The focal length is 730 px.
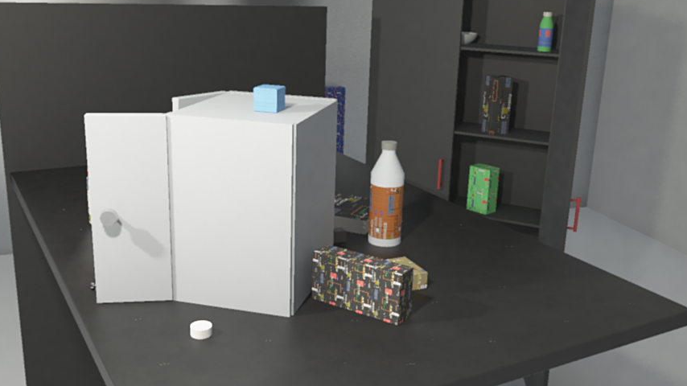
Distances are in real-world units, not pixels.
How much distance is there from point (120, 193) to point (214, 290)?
21.4 cm

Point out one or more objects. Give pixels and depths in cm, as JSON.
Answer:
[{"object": "block", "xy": [339, 235], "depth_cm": 149.3}, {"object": "bottle", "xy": [386, 198], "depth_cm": 145.2}, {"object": "cap", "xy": [201, 330], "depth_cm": 108.3}, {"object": "box", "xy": [363, 284], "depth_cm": 116.7}]

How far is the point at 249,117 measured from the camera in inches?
44.33

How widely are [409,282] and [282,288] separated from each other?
198mm

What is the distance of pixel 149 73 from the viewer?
6.659 ft

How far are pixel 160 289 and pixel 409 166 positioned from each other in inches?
64.02

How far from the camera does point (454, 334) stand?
3.695ft

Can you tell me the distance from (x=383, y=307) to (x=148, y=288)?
38.1cm

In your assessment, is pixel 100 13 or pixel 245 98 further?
pixel 100 13

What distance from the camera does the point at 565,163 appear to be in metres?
2.211

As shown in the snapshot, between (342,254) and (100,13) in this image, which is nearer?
(342,254)

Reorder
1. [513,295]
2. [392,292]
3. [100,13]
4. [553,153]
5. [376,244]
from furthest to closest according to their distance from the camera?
[553,153]
[100,13]
[376,244]
[513,295]
[392,292]

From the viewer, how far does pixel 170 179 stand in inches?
45.33

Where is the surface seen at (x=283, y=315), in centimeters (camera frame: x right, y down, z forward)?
(-9.5, 19.5, 116.7)

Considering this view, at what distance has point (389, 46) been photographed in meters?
2.628

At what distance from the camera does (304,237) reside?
1189 millimetres

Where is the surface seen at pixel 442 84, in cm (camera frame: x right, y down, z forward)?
(34.9, -38.0, 257.6)

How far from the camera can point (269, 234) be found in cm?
113.4
